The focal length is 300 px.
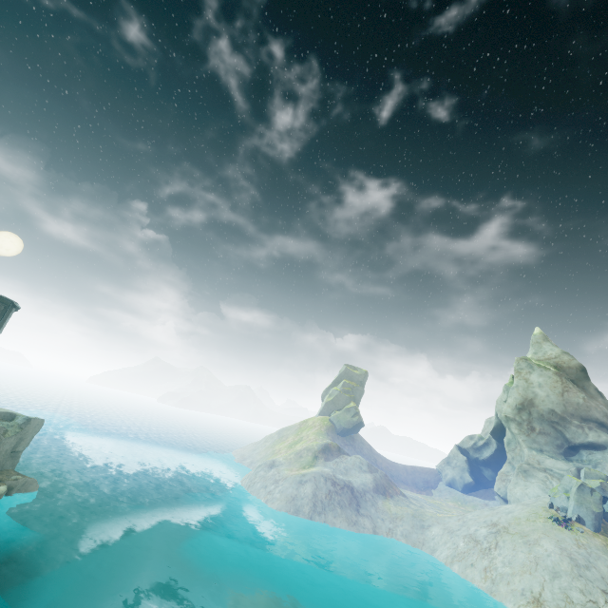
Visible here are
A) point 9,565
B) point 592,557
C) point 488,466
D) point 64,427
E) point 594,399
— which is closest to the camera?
point 9,565

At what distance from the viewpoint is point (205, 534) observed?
110 ft

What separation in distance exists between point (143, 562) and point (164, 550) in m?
2.03

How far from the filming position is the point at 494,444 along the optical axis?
57.1 m

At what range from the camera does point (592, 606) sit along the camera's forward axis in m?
23.1

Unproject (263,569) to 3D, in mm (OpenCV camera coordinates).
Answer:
(-3906, 25685, 29406)

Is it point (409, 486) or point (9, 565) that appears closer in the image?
point (9, 565)

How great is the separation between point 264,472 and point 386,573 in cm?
1993

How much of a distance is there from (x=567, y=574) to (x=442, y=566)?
10.5m

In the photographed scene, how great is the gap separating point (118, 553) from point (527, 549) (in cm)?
4206

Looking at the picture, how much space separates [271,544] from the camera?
104ft

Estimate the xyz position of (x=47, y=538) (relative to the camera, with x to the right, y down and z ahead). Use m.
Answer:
(-24.16, 22.10, 28.69)

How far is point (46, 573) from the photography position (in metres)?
26.6

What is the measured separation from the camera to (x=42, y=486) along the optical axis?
4800cm

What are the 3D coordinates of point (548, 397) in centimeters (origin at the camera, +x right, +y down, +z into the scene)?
(3556, 1360, 4419)

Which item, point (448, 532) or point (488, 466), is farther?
point (488, 466)

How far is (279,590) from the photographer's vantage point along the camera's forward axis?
27.4m

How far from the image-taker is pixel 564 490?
32656 mm

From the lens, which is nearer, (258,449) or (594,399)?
(594,399)

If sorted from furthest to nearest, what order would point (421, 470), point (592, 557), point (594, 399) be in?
point (421, 470) > point (594, 399) > point (592, 557)

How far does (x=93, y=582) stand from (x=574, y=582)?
136 feet

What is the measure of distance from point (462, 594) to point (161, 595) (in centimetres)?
2684

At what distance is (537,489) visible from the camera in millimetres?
36219
